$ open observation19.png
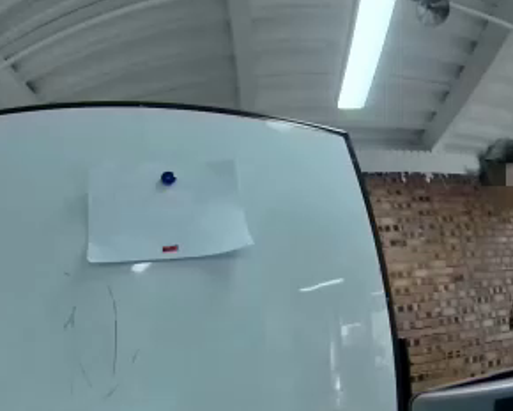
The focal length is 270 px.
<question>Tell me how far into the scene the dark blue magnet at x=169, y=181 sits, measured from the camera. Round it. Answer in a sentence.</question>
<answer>Its depth is about 51 cm.</answer>
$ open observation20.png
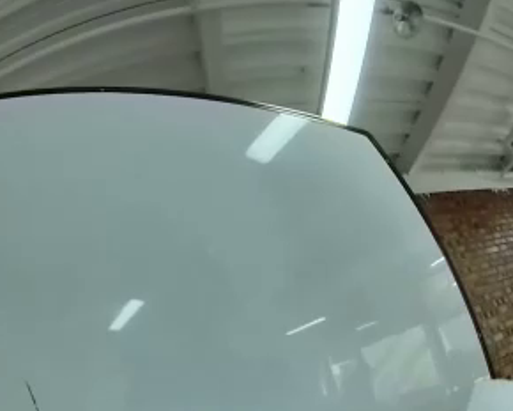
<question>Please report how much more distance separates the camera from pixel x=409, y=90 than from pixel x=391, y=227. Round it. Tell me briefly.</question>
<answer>Close to 170 cm.</answer>
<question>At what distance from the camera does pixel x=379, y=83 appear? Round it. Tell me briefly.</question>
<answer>About 198 cm.</answer>
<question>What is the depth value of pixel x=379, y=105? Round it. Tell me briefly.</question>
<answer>213 cm from the camera.</answer>
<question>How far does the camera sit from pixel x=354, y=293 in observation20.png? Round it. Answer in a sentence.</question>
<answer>The camera is 27 cm from pixel x=354, y=293 in observation20.png.</answer>
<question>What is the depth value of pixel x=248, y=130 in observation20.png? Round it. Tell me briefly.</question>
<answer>Looks like 42 cm.</answer>
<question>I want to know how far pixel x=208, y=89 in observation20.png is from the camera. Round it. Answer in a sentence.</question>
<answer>Pixel x=208, y=89 in observation20.png sits about 165 cm away.</answer>
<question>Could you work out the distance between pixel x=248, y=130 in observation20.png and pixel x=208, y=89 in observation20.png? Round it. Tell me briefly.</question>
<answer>Just about 140 cm.</answer>
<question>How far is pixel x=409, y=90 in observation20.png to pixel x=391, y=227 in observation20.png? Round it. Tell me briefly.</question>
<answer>About 219 cm apart.</answer>
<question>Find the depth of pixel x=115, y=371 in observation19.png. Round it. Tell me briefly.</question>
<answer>30 cm.</answer>
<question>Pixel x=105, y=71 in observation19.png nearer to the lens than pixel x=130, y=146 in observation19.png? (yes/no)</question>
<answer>no</answer>
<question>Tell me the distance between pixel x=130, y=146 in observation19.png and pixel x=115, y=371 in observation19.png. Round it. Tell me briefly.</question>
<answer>approx 44 cm</answer>
